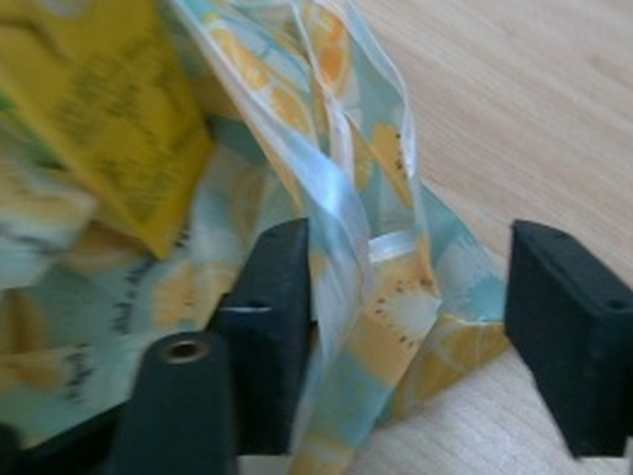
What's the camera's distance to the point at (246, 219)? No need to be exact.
Close to 0.19 m.

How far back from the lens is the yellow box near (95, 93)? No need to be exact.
Close to 0.14 m.

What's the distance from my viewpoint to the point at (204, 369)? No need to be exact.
About 0.07 m.

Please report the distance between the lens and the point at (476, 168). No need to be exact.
Looks like 0.19 m.

